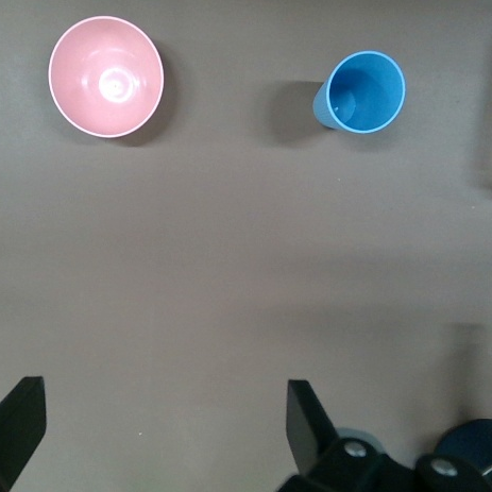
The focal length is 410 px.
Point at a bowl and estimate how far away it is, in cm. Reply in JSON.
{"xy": [105, 69], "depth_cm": 51.5}
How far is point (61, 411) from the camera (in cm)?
62.1
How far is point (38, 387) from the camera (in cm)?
14.5
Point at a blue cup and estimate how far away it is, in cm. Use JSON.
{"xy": [360, 98], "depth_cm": 51.2}
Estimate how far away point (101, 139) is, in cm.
54.4
